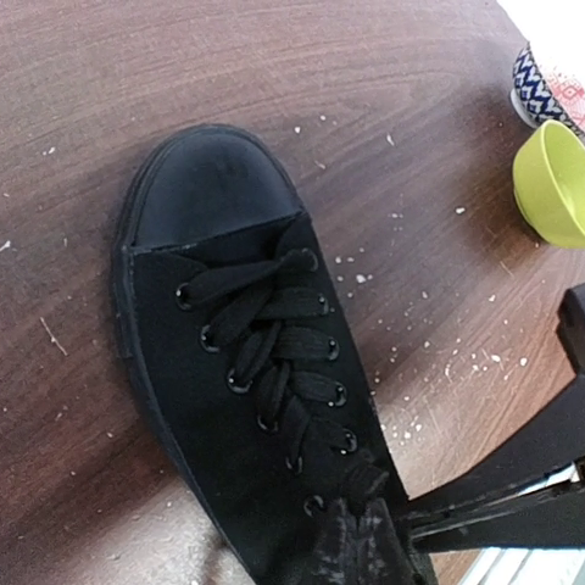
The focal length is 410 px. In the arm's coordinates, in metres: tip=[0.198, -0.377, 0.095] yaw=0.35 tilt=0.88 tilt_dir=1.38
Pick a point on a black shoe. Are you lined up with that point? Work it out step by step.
Black shoe: pixel (249, 380)
Where the gripper would land if lowered straight down: (299, 496)
Error right in the picture ≈ -0.017 m
Error up in the picture ≈ 0.037 m
Picture right, in the arm's axes = (cos(yaw), sin(yaw)) = (cos(0.35), sin(0.35)) = (0.939, 0.343)
Picture up, in the arm's axes = (-sin(yaw), cos(yaw)) = (-0.343, 0.939)
Move = error right * picture right + error up * picture up = -0.017 * (0.939, 0.343) + 0.037 * (-0.343, 0.939) = (-0.029, 0.029) m
Goal = tip + move = (0.198, -0.377) + (-0.029, 0.029) = (0.169, -0.348) m
Distance to move = sqrt((-0.029)^2 + 0.029^2) = 0.041 m
Lined up (within 0.02 m)? 0.041 >= 0.02, so no
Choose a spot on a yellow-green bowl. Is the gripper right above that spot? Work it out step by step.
Yellow-green bowl: pixel (541, 177)
Where the gripper would land if lowered straight down: (299, 496)
Error right in the picture ≈ 0.181 m
Error up in the picture ≈ 0.192 m
Picture right, in the arm's axes = (cos(yaw), sin(yaw)) = (cos(0.35), sin(0.35)) = (0.939, 0.343)
Picture up, in the arm's axes = (-sin(yaw), cos(yaw)) = (-0.343, 0.939)
Move = error right * picture right + error up * picture up = 0.181 * (0.939, 0.343) + 0.192 * (-0.343, 0.939) = (0.104, 0.242) m
Goal = tip + move = (0.198, -0.377) + (0.104, 0.242) = (0.302, -0.135) m
Distance to move = sqrt(0.104^2 + 0.242^2) = 0.263 m
Lined up (within 0.02 m)? 0.263 >= 0.02, so no
